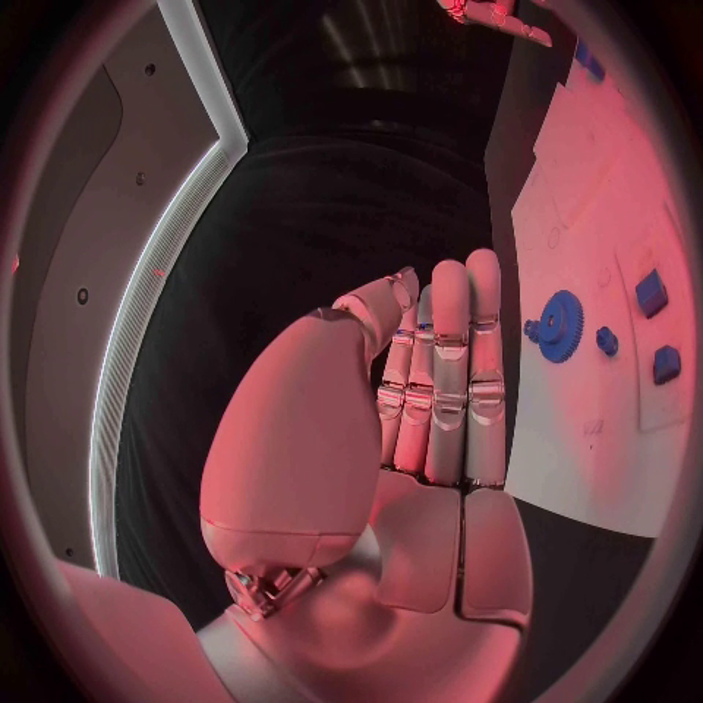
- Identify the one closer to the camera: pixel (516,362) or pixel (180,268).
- Pixel (516,362).
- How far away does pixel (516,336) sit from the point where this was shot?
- 243 mm.
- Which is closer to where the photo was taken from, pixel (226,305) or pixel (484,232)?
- Pixel (484,232).
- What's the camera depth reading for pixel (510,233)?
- 283 mm.
